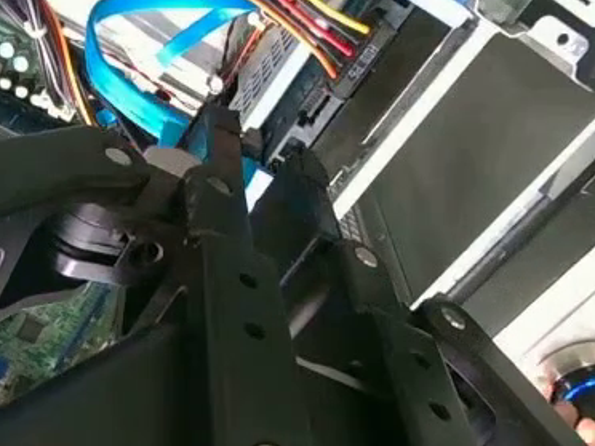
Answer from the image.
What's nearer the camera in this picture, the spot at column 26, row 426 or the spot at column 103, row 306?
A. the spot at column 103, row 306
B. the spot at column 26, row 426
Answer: B.
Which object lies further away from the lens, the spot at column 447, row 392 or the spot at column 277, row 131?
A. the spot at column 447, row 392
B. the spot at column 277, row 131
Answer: B.
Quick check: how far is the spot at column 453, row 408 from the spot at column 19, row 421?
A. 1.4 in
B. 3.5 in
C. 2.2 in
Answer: C.
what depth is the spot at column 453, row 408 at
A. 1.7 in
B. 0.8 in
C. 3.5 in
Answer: C.
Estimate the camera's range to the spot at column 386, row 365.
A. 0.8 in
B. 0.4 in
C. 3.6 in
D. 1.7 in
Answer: C.
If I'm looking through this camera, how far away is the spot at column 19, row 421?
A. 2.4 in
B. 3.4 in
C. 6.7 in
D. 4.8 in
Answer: A.
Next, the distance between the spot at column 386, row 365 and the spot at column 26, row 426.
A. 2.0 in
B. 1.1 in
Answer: A.
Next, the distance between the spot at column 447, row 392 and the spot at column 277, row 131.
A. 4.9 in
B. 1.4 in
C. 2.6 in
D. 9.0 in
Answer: A.
